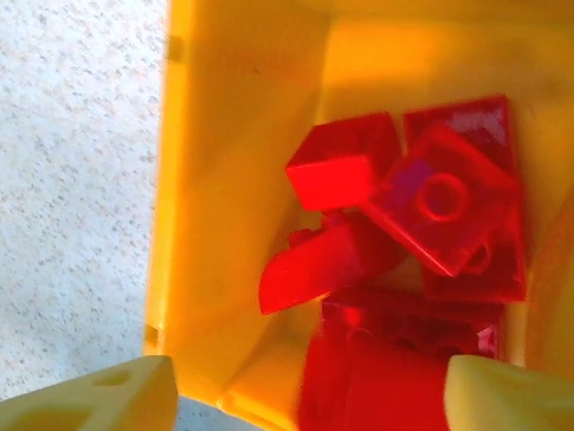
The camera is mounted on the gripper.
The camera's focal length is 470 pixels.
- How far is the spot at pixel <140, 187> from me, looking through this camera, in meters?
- ~0.258m
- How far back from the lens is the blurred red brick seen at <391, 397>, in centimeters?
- ~12.5cm
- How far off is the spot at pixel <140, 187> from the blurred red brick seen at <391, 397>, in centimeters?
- ~18.4cm
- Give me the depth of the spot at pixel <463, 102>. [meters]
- ~0.145m
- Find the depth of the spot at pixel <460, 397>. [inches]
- ~3.3in
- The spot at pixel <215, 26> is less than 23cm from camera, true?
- Yes
